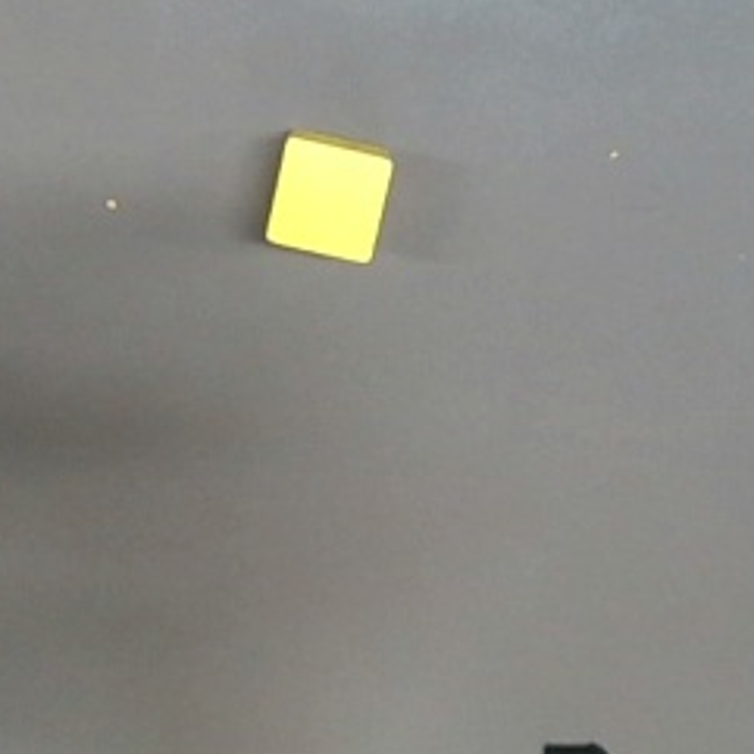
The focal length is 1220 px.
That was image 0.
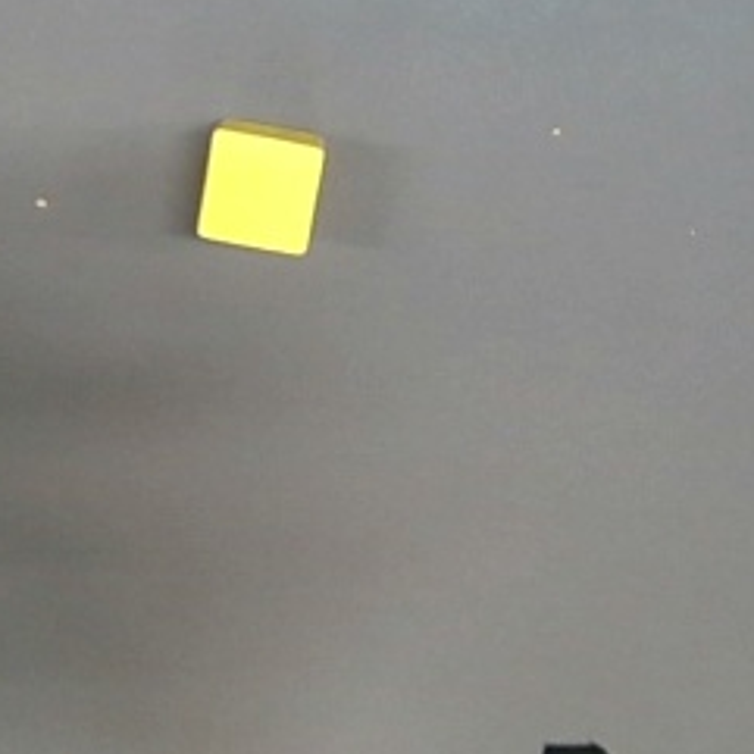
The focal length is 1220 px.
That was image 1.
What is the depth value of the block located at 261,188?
21 inches
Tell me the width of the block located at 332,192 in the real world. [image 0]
2 inches
